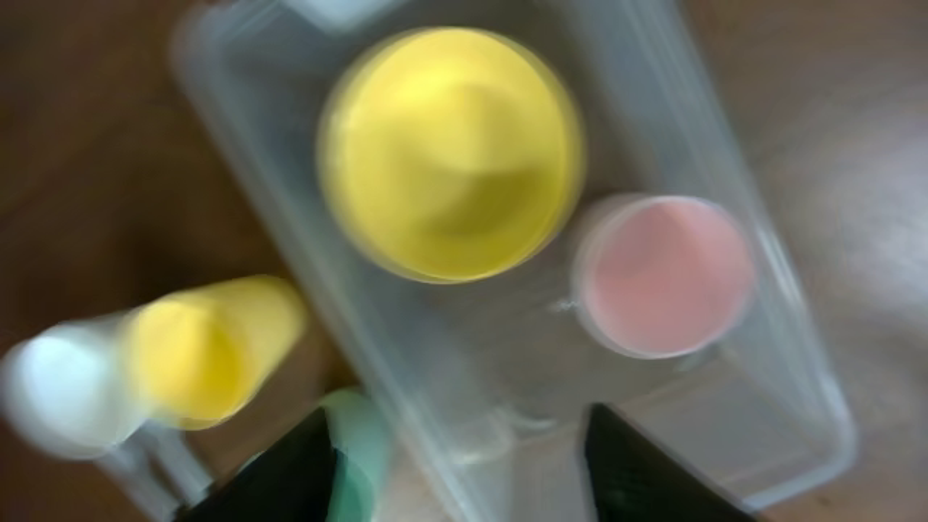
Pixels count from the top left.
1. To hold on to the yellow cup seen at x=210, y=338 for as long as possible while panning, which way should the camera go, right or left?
left
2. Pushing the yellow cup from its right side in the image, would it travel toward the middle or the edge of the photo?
the edge
